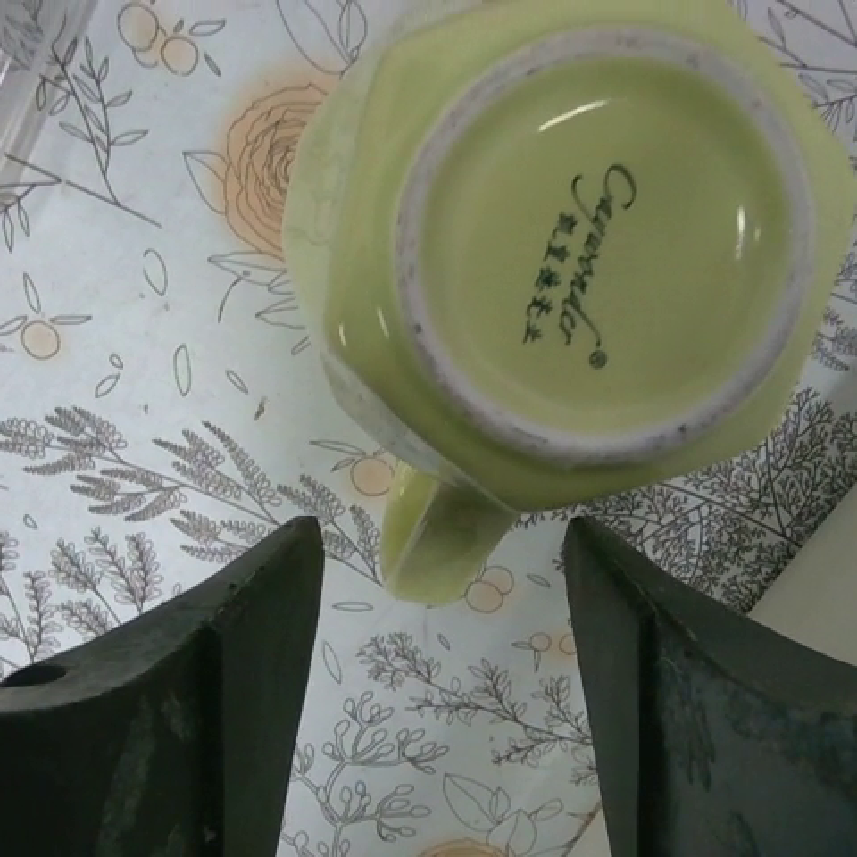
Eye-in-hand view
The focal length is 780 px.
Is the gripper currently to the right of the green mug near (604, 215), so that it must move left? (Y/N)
N
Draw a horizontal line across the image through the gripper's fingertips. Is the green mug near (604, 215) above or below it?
above
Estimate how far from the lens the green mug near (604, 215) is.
8.6 centimeters
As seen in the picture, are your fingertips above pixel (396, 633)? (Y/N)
Y
